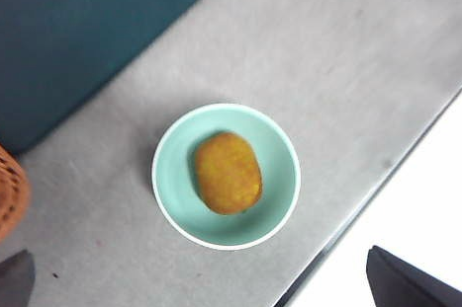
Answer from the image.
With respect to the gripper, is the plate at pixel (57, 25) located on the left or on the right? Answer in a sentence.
The answer is left.
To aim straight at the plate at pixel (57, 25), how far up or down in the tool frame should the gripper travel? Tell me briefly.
Looks like 3.4 centimeters up.
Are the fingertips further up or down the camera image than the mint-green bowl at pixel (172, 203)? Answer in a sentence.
The fingertips are further down in the camera image.
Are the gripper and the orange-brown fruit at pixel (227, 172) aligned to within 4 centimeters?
No.
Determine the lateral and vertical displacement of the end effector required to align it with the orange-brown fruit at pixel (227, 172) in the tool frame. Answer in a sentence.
It's 2.0 centimeters right and 7.5 centimeters down in the gripper's frame.
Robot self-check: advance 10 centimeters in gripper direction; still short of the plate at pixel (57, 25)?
Yes.
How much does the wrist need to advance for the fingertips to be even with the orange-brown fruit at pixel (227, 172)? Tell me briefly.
Roughly 23.9 centimeters ahead of the tips.
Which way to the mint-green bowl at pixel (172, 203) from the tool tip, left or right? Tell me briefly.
From what I can see, left.
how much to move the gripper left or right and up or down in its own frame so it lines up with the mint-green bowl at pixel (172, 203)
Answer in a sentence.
The in-plane displacement from the gripper axis to the mint-green bowl at pixel (172, 203) amounts to 2.7 centimeters left and 10.9 centimeters down.
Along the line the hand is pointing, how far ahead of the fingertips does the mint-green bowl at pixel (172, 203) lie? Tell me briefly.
Roughly 24.8 centimeters ahead of the tips.
